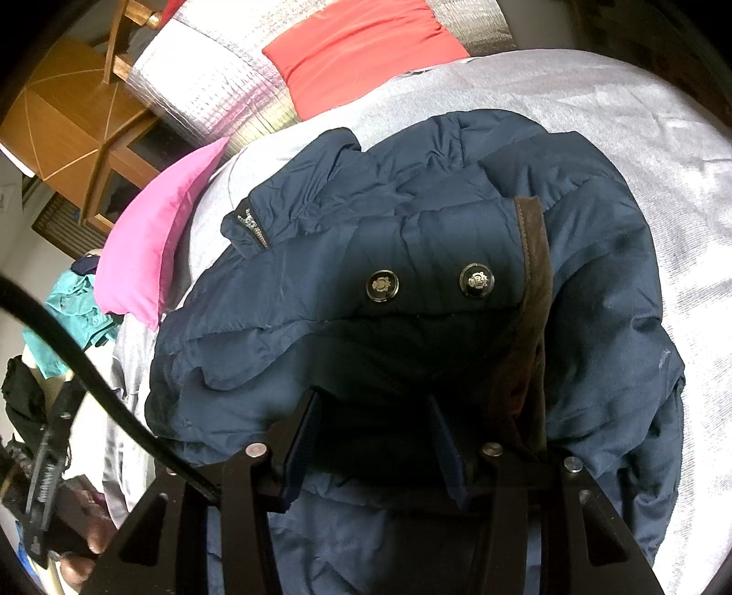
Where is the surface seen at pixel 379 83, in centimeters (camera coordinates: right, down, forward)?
(1.6, -45.8, 39.7)

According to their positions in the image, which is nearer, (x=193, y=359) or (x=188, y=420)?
(x=188, y=420)

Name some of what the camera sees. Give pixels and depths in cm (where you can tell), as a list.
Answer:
- black cable [92, 380]
- brown trim strip [533, 256]: 9.3 cm
- grey bedspread [641, 137]

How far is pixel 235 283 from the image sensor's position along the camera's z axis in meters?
0.168

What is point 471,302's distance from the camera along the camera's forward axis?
0.341ft

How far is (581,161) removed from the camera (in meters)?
0.089

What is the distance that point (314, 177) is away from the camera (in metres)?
0.225

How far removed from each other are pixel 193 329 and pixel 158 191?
41.1 cm

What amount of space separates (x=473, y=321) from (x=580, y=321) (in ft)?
0.138

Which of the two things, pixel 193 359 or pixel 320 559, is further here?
pixel 193 359

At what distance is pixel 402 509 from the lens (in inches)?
3.88

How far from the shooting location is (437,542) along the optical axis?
8.4 centimetres

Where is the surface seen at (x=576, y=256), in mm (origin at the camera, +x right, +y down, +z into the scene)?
(79, -25, 86)

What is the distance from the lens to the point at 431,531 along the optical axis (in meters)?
0.088

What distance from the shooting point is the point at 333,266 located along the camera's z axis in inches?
5.12

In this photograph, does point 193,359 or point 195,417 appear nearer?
point 195,417

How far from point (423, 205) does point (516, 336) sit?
9.7 centimetres

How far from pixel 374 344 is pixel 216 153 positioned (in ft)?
1.801
